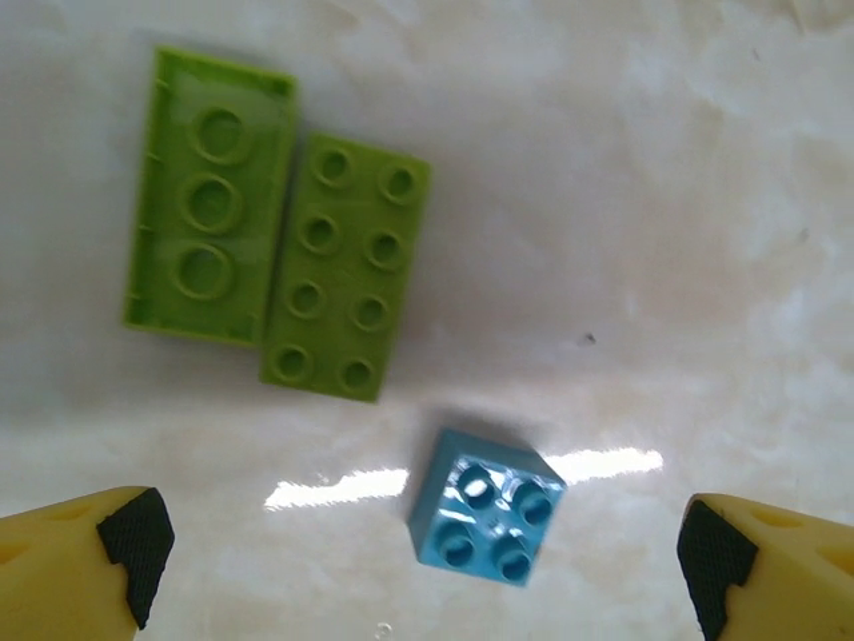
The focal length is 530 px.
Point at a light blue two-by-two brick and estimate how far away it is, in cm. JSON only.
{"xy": [486, 509], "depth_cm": 13.3}
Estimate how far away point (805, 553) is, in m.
0.068
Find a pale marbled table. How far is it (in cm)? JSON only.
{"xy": [694, 200], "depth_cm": 15.4}
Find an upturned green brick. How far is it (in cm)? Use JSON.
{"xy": [211, 200], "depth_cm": 12.4}
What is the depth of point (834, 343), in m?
0.168
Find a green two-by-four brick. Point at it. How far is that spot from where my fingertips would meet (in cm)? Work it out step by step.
Where the fingertips would meet: pixel (422, 516), depth ≈ 9.4 cm
Green two-by-four brick: pixel (347, 267), depth ≈ 13.0 cm
Ahead = object depth − fingertip depth = 13.0 − 9.4 = 3.6 cm
Right of the fingertips ≈ -1.8 cm
Down from the fingertips ≈ -4.8 cm
Straight-line distance = √(ahead² + right² + down²) = √(3.6² + (-1.8)² + (-4.8)²) = 6.3 cm
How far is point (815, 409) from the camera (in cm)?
17.0
